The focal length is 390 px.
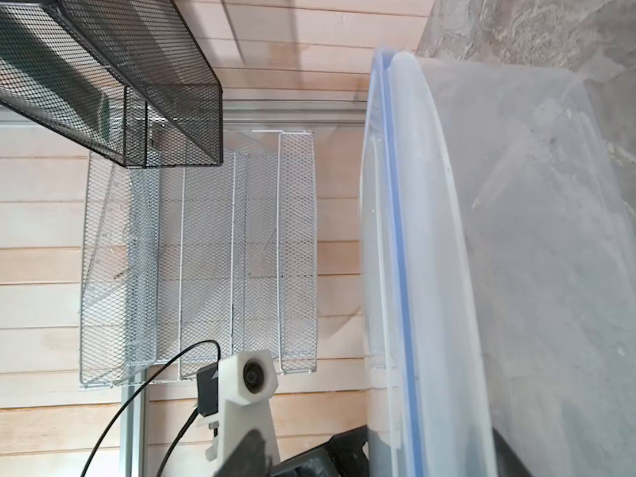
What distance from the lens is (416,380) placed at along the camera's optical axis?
8.8cm

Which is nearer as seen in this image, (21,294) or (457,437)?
(457,437)

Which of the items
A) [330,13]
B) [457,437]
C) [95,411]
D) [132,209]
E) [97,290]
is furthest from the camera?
[95,411]

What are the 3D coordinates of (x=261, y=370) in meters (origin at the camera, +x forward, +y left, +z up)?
(0.264, 0.036, -0.081)

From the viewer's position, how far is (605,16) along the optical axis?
0.131 m

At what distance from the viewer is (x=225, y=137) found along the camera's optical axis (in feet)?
1.959

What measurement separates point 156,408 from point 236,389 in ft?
1.623

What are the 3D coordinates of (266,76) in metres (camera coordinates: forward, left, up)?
(0.612, 0.075, 0.234)

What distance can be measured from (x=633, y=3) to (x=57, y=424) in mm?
836

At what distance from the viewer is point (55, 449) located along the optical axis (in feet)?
2.222

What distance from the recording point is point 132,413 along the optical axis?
652 mm

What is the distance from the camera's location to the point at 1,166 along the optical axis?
70.8 cm

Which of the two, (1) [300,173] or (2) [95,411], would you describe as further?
(2) [95,411]

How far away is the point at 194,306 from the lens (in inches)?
23.75

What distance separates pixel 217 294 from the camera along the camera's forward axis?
23.60 inches

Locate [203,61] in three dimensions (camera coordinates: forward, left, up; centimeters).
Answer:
(50.1, 13.8, 20.5)

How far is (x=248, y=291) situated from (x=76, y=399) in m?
0.336

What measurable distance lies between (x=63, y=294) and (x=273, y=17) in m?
0.529

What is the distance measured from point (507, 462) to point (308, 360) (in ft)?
1.694

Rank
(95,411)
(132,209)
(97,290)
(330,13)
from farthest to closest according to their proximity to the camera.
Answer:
(95,411), (132,209), (97,290), (330,13)

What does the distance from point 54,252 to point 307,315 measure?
0.431 m

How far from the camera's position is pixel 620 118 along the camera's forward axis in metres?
0.125

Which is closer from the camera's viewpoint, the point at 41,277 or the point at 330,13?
the point at 330,13
